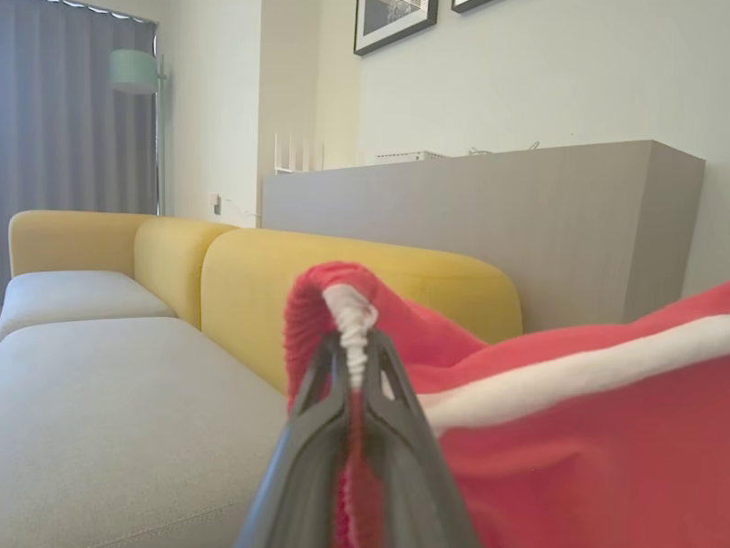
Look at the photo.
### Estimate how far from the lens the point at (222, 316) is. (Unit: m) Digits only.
1.380

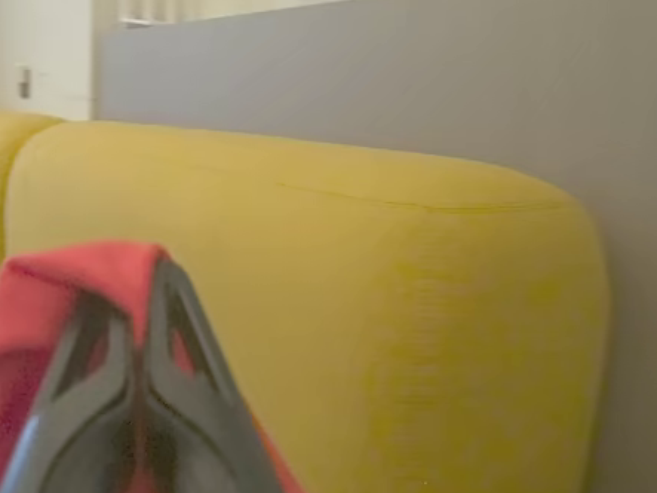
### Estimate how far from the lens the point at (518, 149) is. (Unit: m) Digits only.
0.952

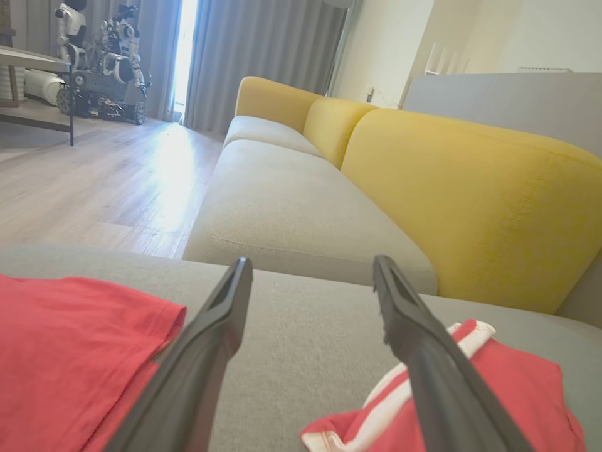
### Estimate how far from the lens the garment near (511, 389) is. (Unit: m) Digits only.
0.279

